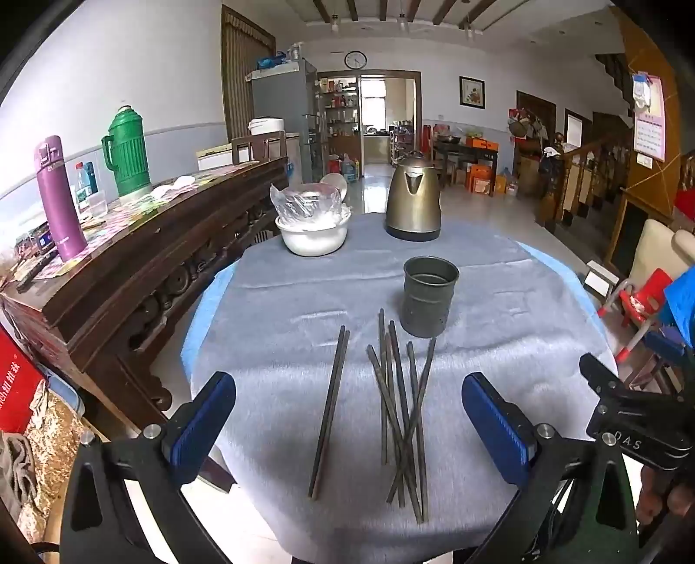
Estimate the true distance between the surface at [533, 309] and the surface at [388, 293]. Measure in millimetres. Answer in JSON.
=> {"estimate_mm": 297}
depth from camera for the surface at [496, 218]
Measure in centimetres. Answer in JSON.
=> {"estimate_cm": 273.0}
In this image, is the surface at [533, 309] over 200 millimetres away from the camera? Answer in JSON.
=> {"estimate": true}
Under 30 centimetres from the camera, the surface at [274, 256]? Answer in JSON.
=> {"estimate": false}
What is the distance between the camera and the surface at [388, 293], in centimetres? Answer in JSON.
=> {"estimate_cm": 49.9}
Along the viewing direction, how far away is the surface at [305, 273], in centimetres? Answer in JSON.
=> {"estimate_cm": 56.6}
